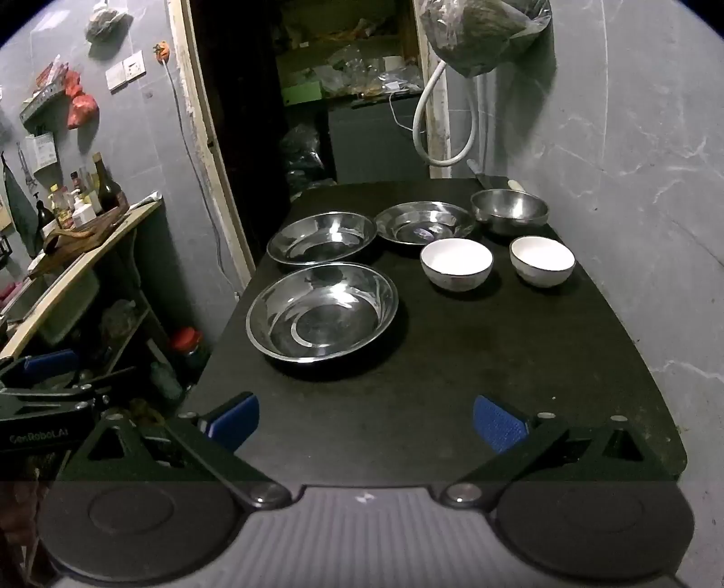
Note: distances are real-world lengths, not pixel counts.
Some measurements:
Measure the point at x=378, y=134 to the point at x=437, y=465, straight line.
127.9 cm

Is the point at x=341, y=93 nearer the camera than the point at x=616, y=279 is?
No

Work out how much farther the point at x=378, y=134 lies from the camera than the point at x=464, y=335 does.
86.3 cm

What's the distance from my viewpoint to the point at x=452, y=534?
4.5 cm

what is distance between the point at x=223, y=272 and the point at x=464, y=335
110.6 cm

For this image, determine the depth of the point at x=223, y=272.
120.9 cm

